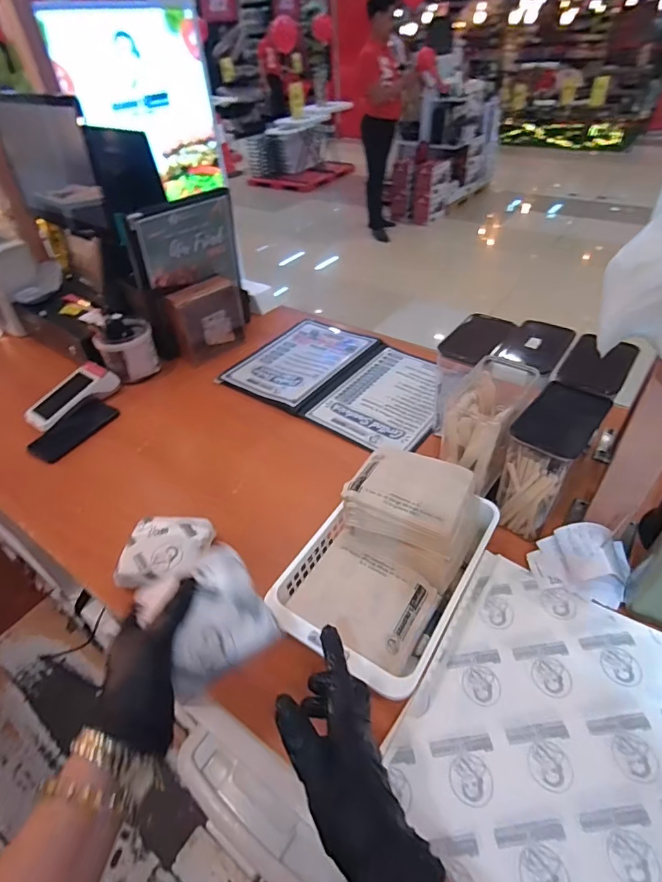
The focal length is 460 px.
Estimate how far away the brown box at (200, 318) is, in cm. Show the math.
Opposite edges: (173, 331), (242, 305)
Real size across the view ≈ 17.0 cm
Size in pixels = √((242 − 173)² + (331 − 305)²) = 74 px
Distance = focal length × real size ÷ size in pixels = 460 × 17.0 ÷ 74 = 105.7 cm
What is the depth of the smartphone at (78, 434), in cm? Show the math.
Opposite edges: (35, 458), (107, 404)
Real size across the view ≈ 17.6 cm
Size in pixels = √((107 − 35)² + (458 − 404)²) = 90 px
Distance = focal length × real size ÷ size in pixels = 460 × 17.6 ÷ 90 = 90.0 cm
